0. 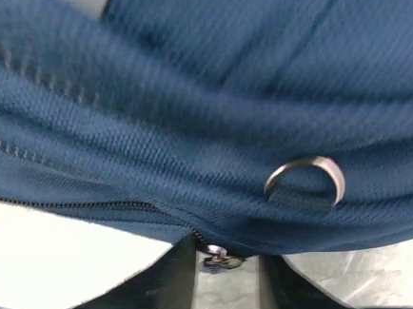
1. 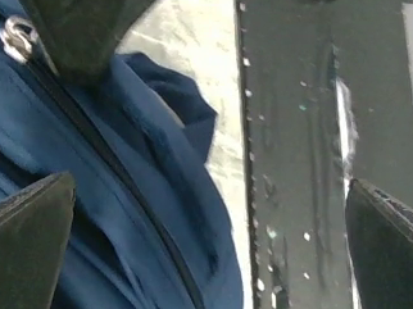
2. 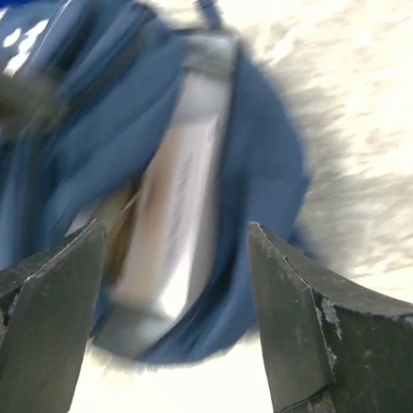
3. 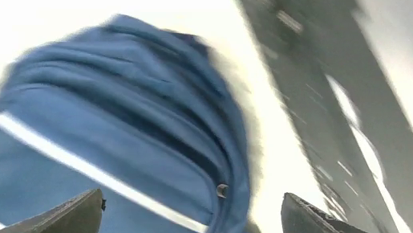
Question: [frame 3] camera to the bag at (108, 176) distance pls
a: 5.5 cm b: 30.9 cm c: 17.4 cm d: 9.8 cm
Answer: b

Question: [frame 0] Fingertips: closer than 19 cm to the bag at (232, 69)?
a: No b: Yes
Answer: b

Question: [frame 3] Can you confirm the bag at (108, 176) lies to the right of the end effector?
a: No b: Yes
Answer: a

